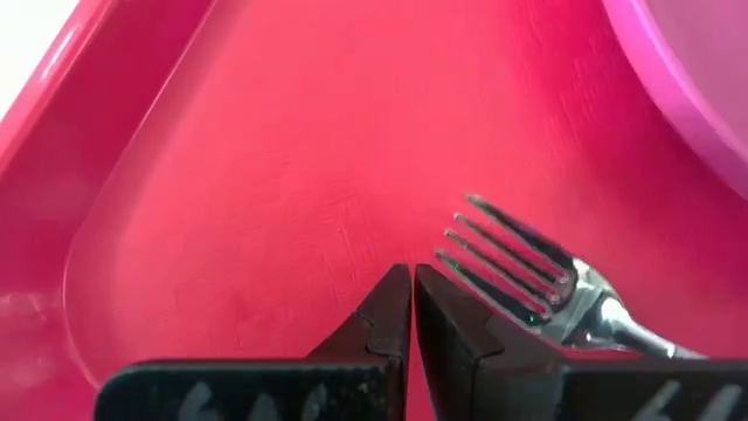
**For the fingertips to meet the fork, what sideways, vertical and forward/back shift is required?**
right by 58 mm, then down by 21 mm, then forward by 12 mm

